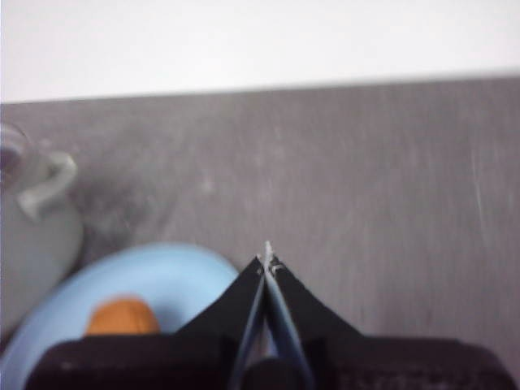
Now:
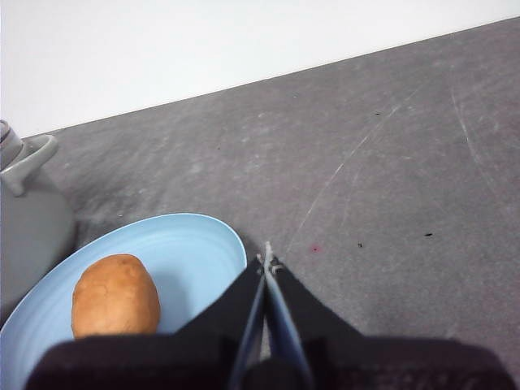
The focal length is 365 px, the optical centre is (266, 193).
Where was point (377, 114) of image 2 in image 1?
[395, 161]
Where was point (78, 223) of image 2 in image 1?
[85, 227]
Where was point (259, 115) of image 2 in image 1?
[277, 132]
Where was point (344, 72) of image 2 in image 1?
[367, 98]
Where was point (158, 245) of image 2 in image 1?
[165, 274]
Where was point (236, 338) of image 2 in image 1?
on the gripper
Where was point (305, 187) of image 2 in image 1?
[316, 234]
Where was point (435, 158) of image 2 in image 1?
[447, 230]
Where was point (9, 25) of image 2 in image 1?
out of view
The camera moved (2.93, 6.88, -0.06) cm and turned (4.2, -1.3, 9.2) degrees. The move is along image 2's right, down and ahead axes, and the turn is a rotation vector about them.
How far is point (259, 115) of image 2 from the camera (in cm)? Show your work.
In image 1: (277, 132)
Lens distortion: small
With the camera's turn undone = (277, 132) rotated by (-4.2, 1.3, -9.2) degrees = (277, 157)
Disparity in y = 157 - 115 = 42 px
Pixels from centre = 157 - 193 = -36 px
Depth = (focal length · move down - pixels from centre · move ahead) / disparity = (365 · 6.88 - (-36) · (-0.06)) / 42 = (2511.2 - 2.16) / 42 = 2509.04 / 42 = 59.7 cm
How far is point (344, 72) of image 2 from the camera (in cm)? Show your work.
In image 1: (367, 98)
Lens distortion: small
With the camera's turn undone = (367, 98) rotated by (-4.2, 1.3, -9.2) degrees = (360, 110)
Disparity in y = 110 - 72 = 38 px
Pixels from centre = 110 - 193 = -83 px
Depth = (focal length · move down - pixels from centre · move ahead) / disparity = (365 · 6.88 - (-83) · (-0.06)) / 38 = (2511.2 - 4.98) / 38 = 2506.22 / 38 = 66.0 cm
